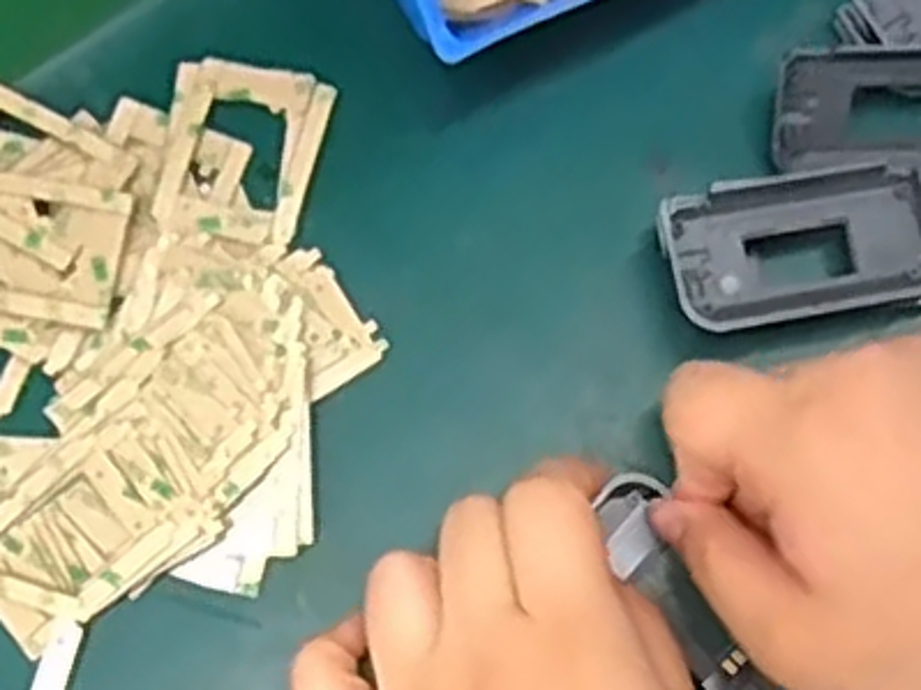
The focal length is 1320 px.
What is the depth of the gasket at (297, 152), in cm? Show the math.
Endpoints: (301, 72), (269, 245)
Physical size ≈ 5.1 cm
Size in pixels = √((301 - 269)² + (245 - 72)²) = 176 px
Depth = focal length × physical size / size in pixels = 1320 × 5.1 / 176 = 38.2 cm
